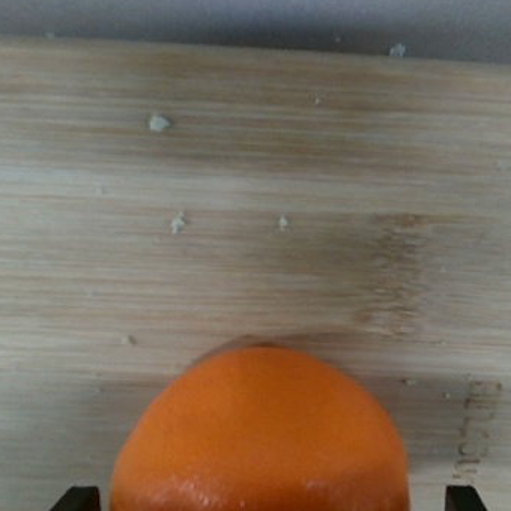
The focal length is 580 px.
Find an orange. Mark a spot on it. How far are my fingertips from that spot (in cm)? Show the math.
Where the fingertips would meet: pixel (274, 498), depth ~ 16.4 cm
Orange: pixel (262, 493), depth ~ 12.0 cm
Ahead = object depth - fingertip depth = 12.0 - 16.4 = -4.4 cm
Right of the fingertips ~ 0.0 cm
Down from the fingertips ~ -1.8 cm
Straight-line distance = sqrt(ahead**2 + right**2 + down**2) = sqrt((-4.4)**2 + 0.0**2 + (-1.8)**2) = 4.8 cm
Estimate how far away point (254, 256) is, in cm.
14.8
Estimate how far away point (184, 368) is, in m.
0.16
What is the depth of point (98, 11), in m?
0.13
